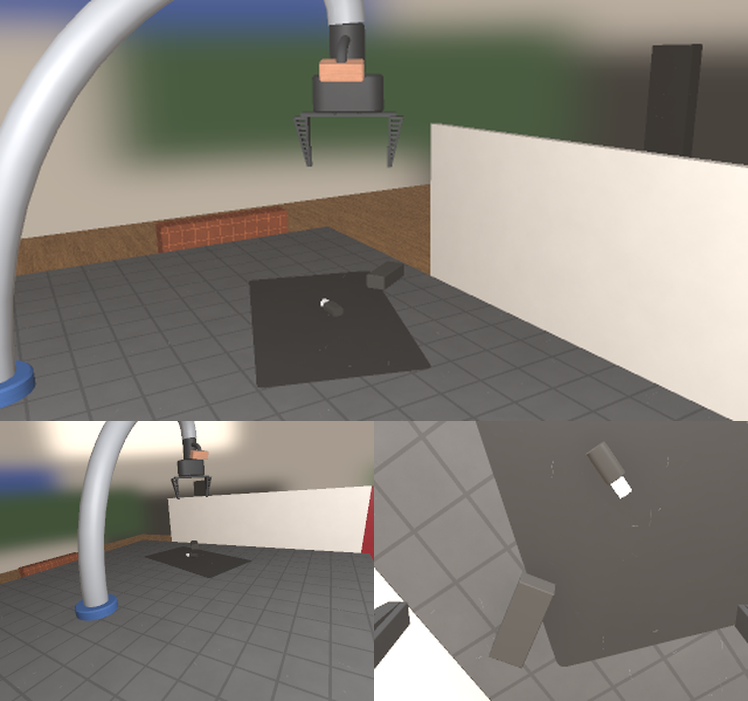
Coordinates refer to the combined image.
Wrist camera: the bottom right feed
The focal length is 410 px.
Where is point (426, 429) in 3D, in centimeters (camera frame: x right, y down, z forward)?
(-10.9, -10.7, 32.7)

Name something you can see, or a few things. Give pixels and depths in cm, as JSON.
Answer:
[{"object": "plug", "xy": [608, 469], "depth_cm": 31.9}, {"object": "box", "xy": [522, 619], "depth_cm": 35.5}]

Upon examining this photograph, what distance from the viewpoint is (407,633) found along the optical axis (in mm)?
838

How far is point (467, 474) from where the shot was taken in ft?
1.108

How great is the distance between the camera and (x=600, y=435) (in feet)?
1.061

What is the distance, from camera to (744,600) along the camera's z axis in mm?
368

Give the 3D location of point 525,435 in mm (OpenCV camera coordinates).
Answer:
(-29, -102, 325)

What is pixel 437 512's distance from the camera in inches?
13.77

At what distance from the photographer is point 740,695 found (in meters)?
0.403

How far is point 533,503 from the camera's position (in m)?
0.344

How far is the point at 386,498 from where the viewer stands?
347mm
